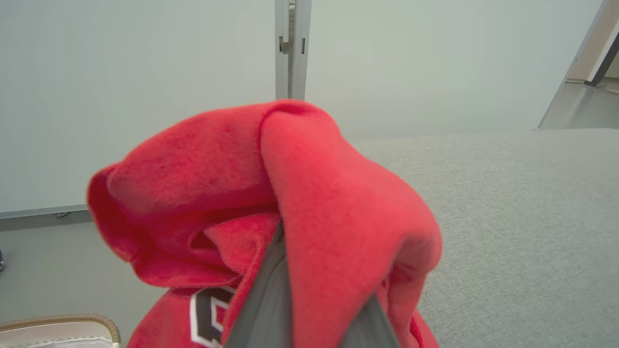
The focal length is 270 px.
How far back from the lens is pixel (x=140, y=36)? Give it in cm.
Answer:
about 55.3 cm
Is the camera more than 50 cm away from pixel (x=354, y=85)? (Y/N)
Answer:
Y
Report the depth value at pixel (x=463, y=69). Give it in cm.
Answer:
about 80.4 cm
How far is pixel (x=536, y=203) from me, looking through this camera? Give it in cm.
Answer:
about 36.1 cm
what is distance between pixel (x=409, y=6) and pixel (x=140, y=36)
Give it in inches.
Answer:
about 24.6 in
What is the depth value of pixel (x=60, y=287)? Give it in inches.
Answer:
about 22.7 in
